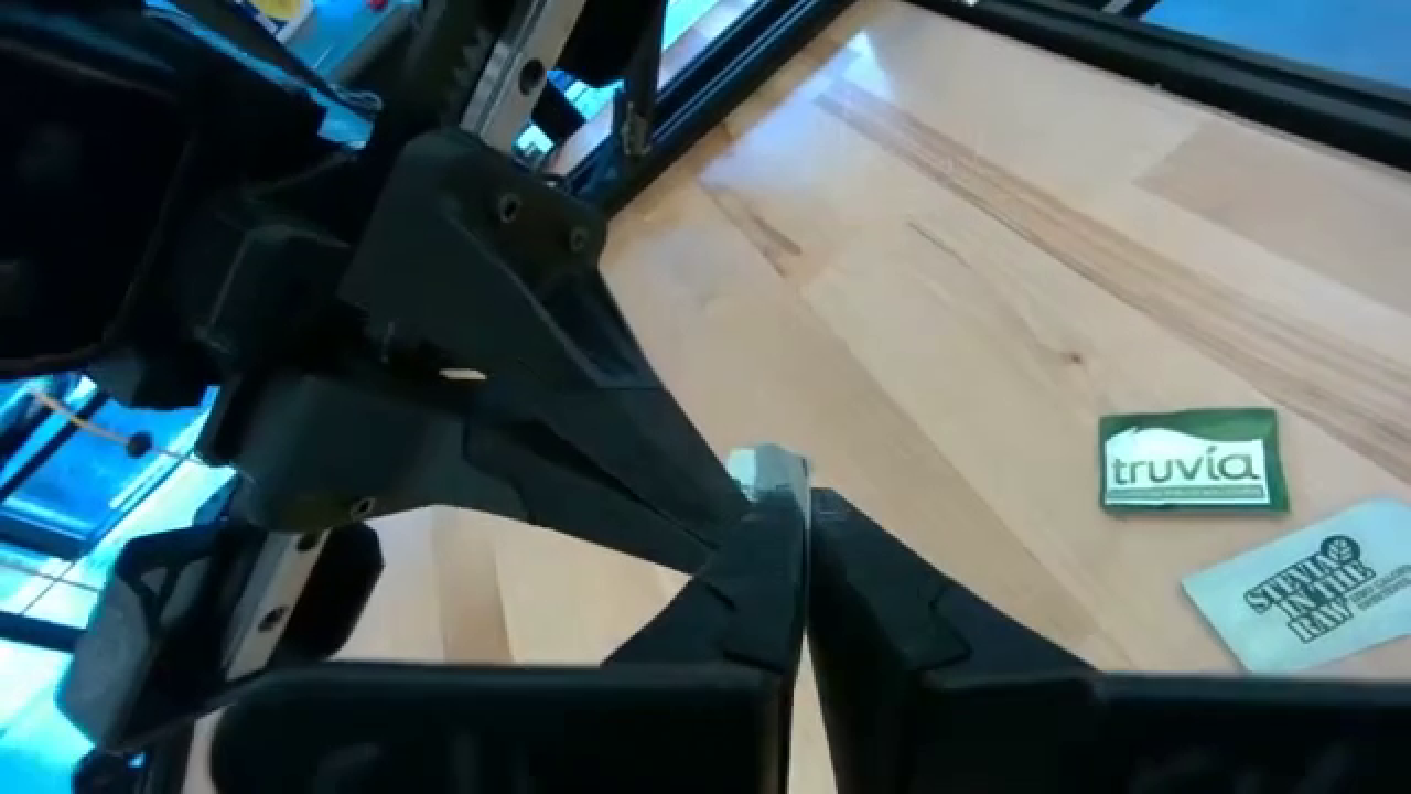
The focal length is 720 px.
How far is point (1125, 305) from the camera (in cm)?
28.7
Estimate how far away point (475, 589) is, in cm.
41.7
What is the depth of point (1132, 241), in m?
0.300
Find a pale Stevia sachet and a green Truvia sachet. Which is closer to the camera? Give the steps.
Pale Stevia sachet: pixel (1323, 585), depth ≈ 20.7 cm
Green Truvia sachet: pixel (1193, 462), depth ≈ 24.1 cm
Compare the depths: 20.7 < 24.1
Closer to the camera: pale Stevia sachet
